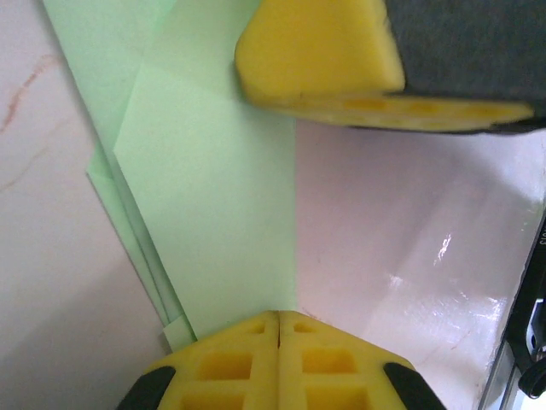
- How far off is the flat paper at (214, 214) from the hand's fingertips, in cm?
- Around 3.8 cm
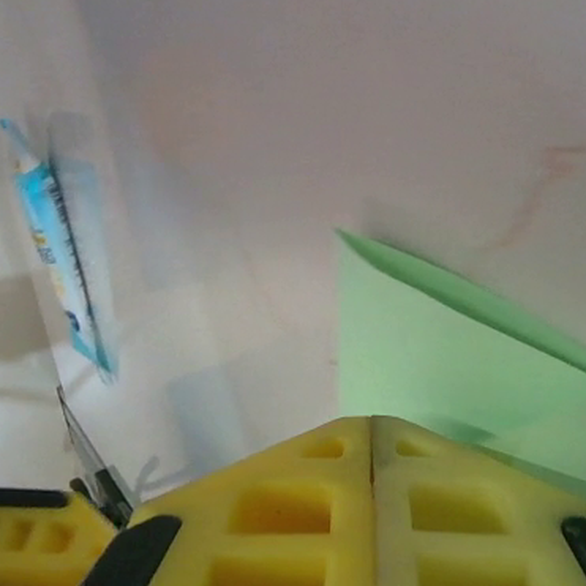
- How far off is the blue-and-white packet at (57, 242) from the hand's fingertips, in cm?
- Around 34.0 cm
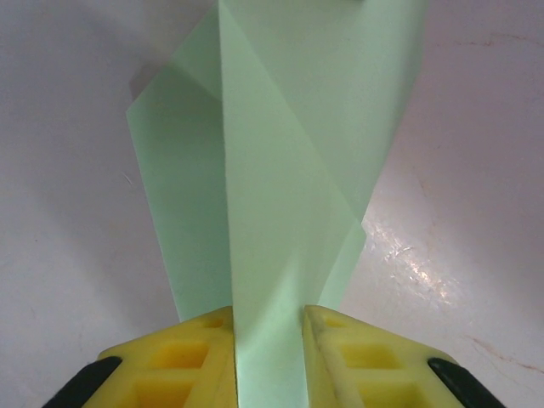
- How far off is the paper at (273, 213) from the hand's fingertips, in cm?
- Around 4.1 cm
